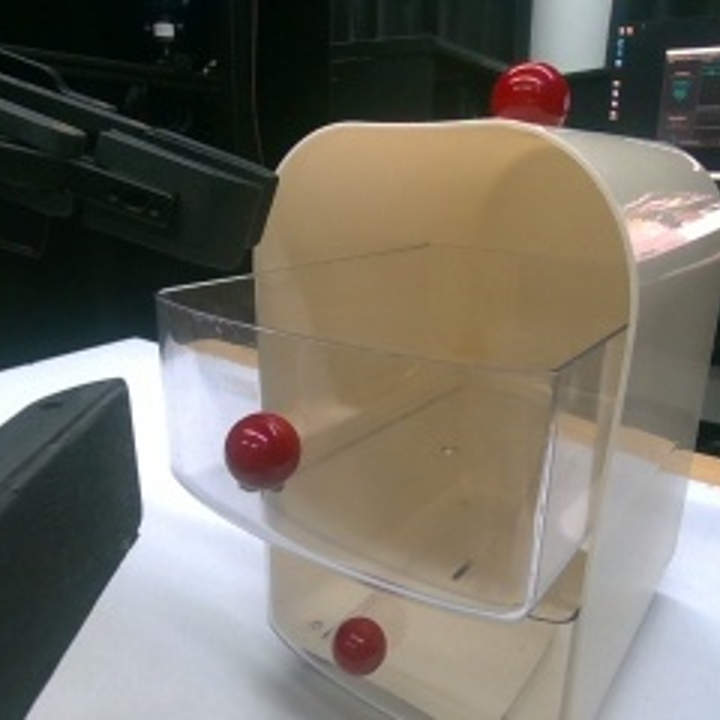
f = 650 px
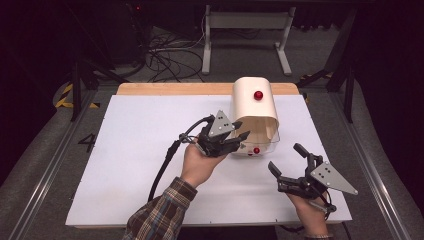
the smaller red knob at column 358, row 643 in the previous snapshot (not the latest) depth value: 20 centimetres.
